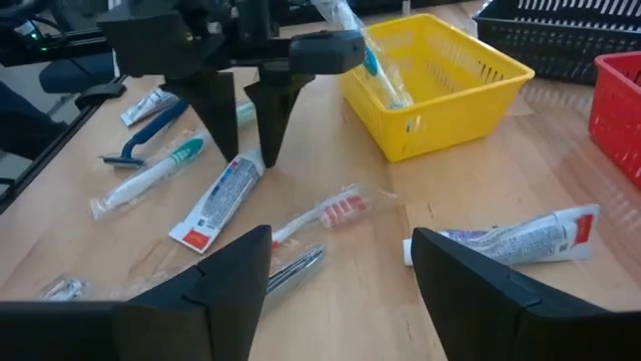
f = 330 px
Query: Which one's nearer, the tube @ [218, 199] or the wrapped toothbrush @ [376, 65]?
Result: tube
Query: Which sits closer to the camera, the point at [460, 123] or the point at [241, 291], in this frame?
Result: point at [241, 291]
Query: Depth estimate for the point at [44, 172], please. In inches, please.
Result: 12.6
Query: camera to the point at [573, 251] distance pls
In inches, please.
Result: 6.9
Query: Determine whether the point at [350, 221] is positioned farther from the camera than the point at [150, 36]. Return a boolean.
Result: True
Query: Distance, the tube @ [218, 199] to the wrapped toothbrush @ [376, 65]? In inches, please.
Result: 6.9
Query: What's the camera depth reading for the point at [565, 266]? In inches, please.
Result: 7.1
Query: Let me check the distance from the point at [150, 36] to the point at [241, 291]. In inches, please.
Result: 5.9
